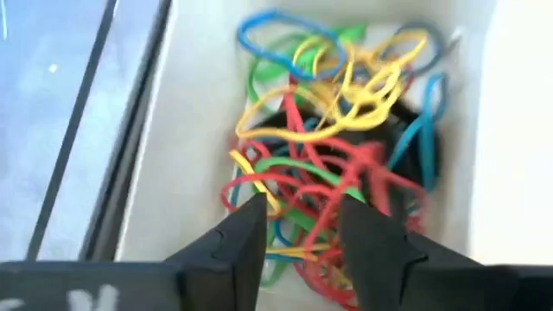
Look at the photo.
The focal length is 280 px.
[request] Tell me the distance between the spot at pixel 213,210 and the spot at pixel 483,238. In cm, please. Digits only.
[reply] 14.6
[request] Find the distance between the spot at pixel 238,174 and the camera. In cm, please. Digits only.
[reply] 18.4
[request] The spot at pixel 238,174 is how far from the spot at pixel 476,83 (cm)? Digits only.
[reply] 14.8
